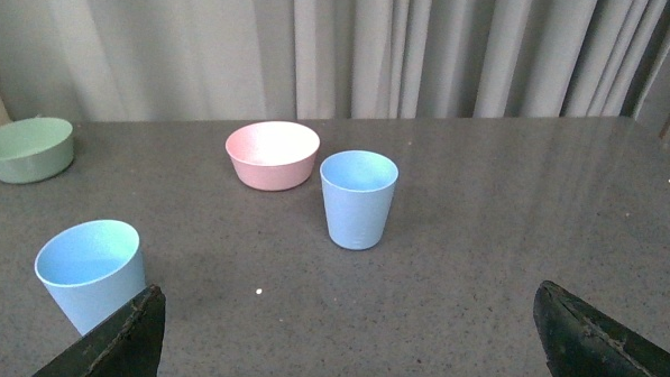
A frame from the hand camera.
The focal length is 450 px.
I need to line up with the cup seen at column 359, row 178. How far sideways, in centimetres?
right by 4.3
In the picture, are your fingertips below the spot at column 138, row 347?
no
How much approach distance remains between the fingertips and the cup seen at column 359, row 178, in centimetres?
35.2
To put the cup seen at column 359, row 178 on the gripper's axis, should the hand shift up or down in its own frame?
down
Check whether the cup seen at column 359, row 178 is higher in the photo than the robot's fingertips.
yes
